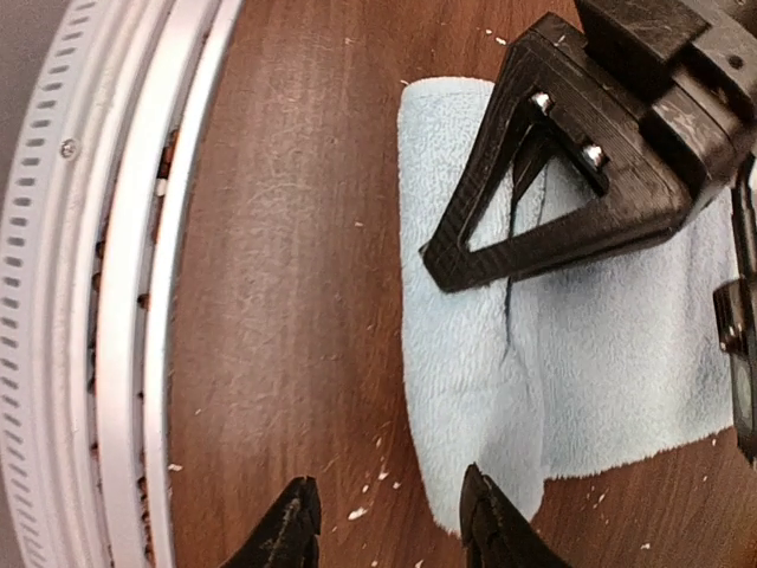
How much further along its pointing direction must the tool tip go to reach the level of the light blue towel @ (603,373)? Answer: 5.5 centimeters in the pointing direction.
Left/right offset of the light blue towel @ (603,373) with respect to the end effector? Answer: Looks like 8.8 centimeters right.
